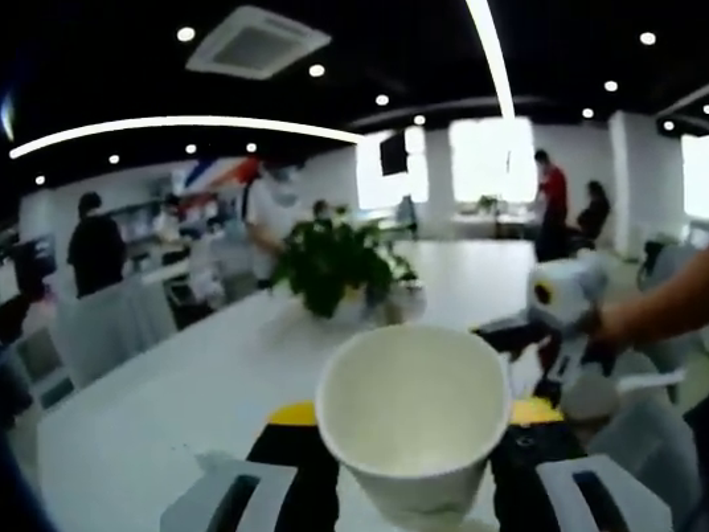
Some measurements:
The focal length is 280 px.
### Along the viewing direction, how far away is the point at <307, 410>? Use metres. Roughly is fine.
0.10 metres.

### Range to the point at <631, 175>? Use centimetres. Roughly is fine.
253 centimetres.

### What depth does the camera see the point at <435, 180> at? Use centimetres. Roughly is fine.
525 centimetres.

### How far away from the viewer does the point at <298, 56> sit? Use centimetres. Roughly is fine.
194 centimetres.

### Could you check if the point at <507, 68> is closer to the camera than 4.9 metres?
Yes.

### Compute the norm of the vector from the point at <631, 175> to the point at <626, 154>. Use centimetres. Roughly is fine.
37 centimetres.

